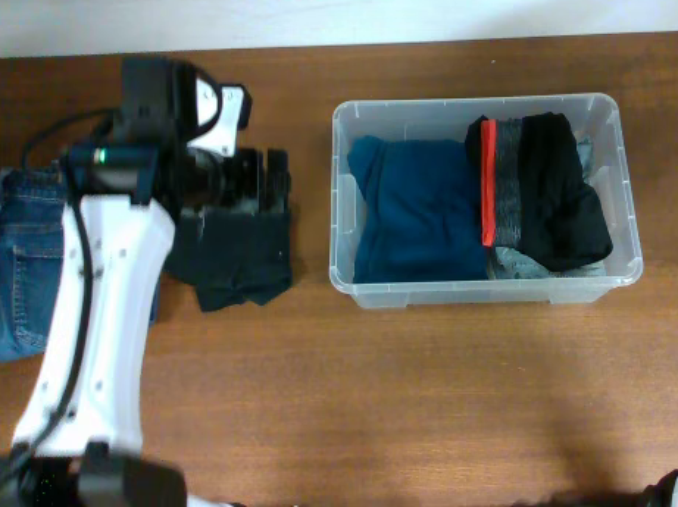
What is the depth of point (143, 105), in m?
0.54
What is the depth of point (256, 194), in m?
0.66
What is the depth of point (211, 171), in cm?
61.2
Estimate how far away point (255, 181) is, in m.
0.66
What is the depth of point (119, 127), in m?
0.54
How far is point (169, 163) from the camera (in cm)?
49.9
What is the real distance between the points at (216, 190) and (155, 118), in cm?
10.0
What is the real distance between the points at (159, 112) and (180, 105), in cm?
2.7
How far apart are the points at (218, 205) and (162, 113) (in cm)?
12.8
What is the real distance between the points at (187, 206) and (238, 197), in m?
0.08
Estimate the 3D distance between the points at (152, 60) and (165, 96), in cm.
3.0
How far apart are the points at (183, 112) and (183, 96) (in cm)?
1.4
